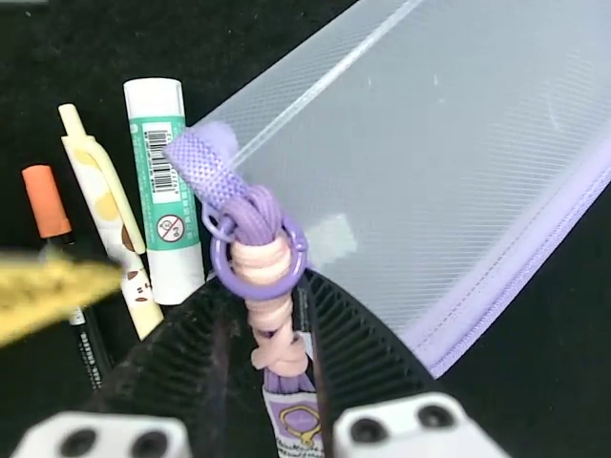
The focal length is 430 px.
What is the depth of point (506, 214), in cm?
18.6
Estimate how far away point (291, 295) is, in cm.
10.0
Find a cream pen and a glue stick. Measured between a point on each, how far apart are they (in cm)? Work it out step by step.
Cream pen: at (92, 166), depth: about 16.1 cm
Glue stick: at (154, 99), depth: about 15.6 cm
Gap in the image plane: about 3.4 cm
Depth gap = 16.1 - 15.6 = 0.5 cm
Straight-line distance = sqrt(gap in the image plane^2 + depth gap^2) = sqrt(3.4^2 + 0.5^2) = 3.4 cm
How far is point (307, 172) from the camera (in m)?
0.163
